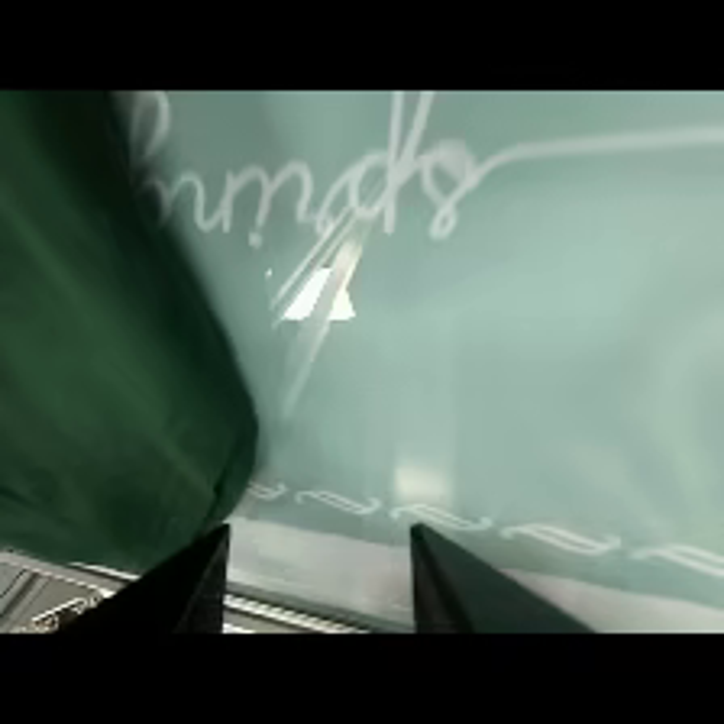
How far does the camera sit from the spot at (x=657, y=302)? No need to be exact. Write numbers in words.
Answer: One hundred sixty-seven millimetres
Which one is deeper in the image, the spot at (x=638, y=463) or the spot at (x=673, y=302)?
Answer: The spot at (x=638, y=463)
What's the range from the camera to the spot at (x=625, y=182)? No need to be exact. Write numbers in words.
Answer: One hundred fifty-two millimetres
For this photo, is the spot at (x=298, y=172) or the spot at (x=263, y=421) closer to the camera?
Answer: The spot at (x=298, y=172)
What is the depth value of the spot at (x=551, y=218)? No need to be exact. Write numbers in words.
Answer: One hundred sixty-three millimetres
